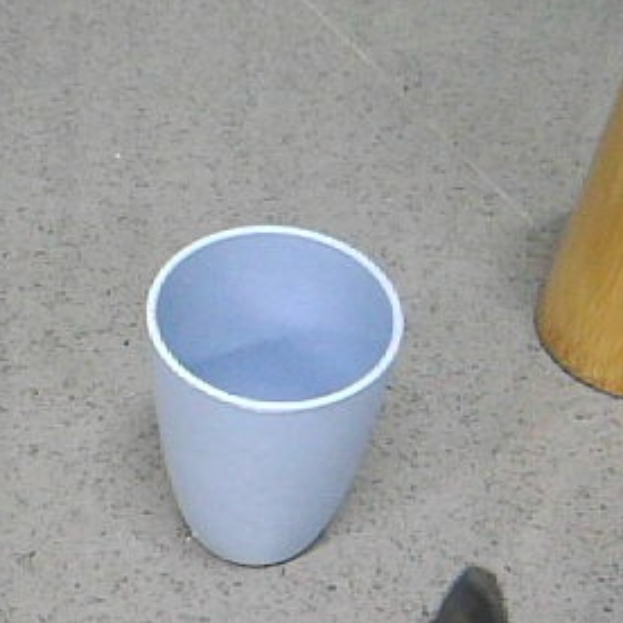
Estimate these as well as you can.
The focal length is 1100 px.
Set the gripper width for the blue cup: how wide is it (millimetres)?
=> 72 mm.
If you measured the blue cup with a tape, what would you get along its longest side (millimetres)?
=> 113 mm.
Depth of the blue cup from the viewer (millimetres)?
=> 382 mm.
